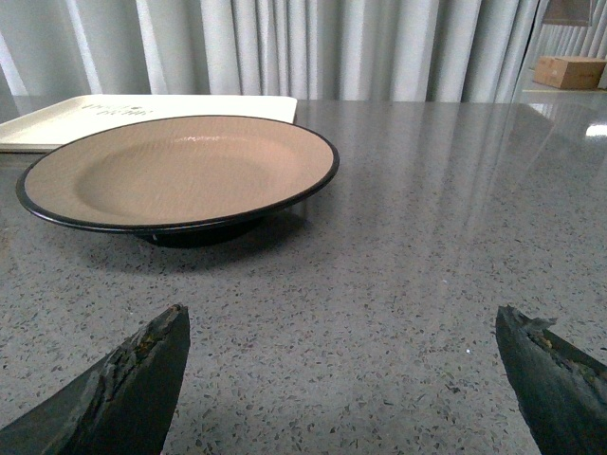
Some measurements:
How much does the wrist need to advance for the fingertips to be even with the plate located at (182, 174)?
0.233 metres

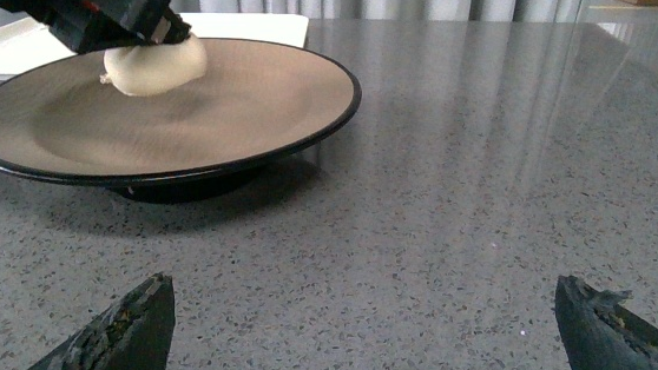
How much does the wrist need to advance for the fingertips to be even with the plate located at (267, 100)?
0.238 metres

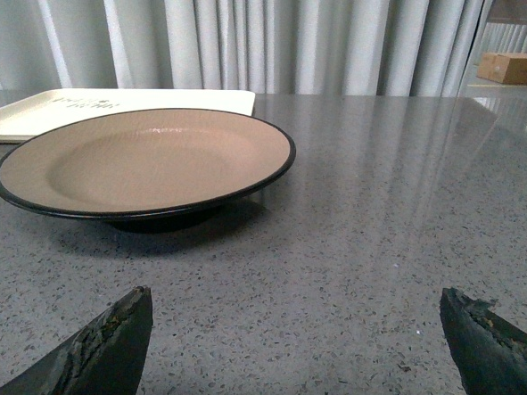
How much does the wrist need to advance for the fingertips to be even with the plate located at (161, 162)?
0.237 metres

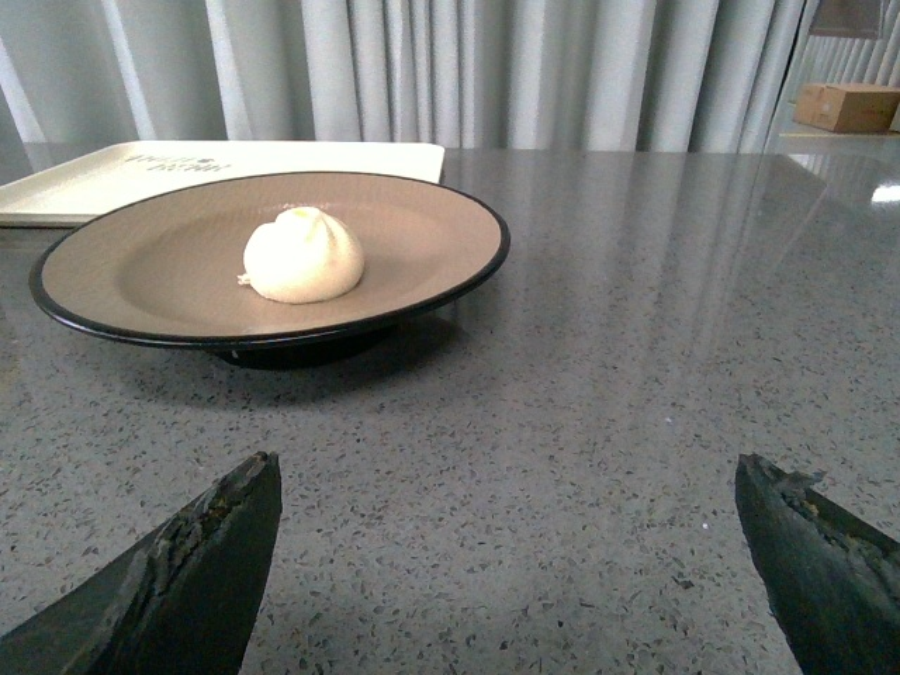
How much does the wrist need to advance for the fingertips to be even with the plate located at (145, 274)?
0.187 metres

